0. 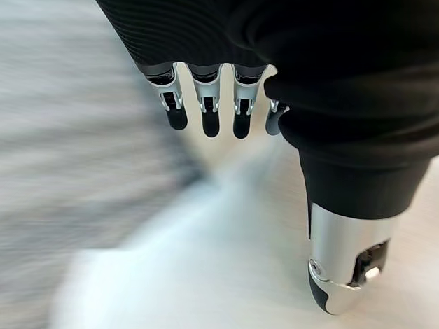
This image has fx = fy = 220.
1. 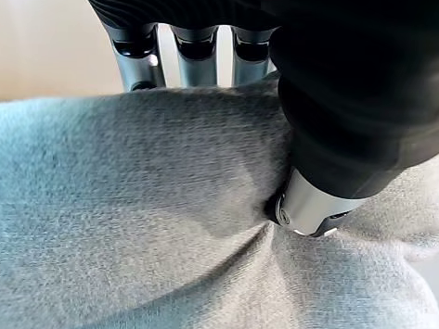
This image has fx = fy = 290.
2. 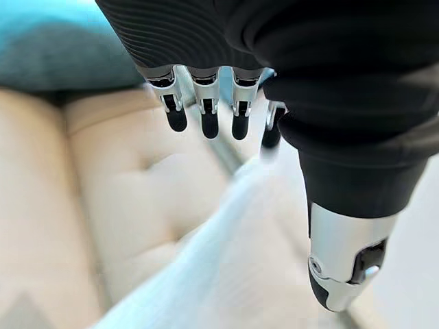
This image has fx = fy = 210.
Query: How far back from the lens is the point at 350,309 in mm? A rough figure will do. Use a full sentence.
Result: The range from the camera to the point at 350,309 is 389 mm.
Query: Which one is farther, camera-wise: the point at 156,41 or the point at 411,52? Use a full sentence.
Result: Of the point at 156,41 and the point at 411,52, the one farther from the camera is the point at 156,41.
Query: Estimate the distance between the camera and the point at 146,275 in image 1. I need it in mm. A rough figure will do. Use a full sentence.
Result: The image puts the point at 146,275 in image 1 at a depth of 79 mm.
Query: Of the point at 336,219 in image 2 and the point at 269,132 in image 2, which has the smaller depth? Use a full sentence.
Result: When the point at 336,219 in image 2 and the point at 269,132 in image 2 are compared by distance to the camera, the closer is the point at 336,219 in image 2.
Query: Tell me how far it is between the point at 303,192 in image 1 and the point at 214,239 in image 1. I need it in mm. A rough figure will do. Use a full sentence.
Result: The distance separating the point at 303,192 in image 1 and the point at 214,239 in image 1 is roughly 30 mm.
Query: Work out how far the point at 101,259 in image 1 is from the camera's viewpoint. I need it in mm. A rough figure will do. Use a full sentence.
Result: The depth at the point at 101,259 in image 1 is 77 mm.
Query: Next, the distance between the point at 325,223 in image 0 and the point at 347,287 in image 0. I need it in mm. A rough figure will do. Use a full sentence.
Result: The point at 325,223 in image 0 and the point at 347,287 in image 0 are 28 mm apart.
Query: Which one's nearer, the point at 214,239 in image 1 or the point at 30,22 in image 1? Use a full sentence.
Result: Weighing the point at 214,239 in image 1 against the point at 30,22 in image 1 for camera distance, the nearer is the point at 214,239 in image 1.
